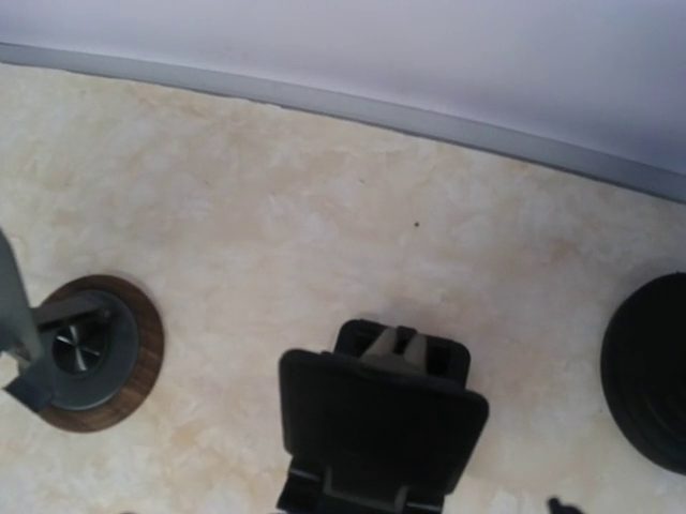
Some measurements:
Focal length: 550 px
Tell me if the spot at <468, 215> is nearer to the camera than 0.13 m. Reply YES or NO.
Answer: NO.
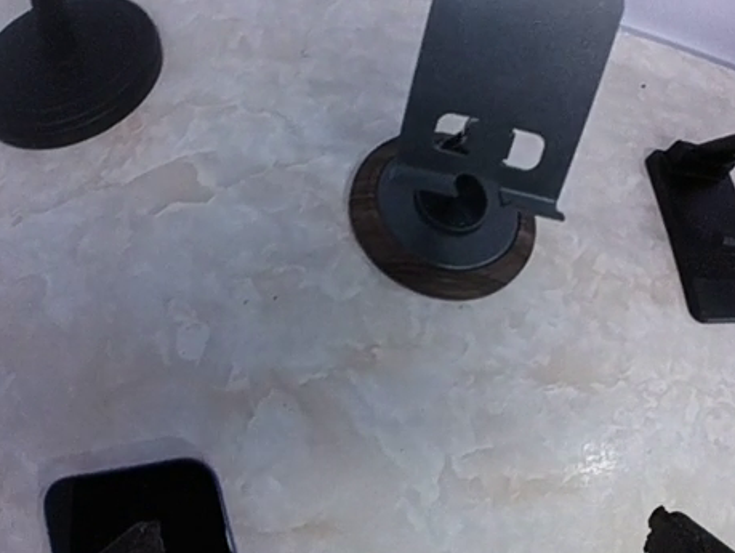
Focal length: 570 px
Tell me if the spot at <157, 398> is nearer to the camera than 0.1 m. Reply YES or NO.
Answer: NO.
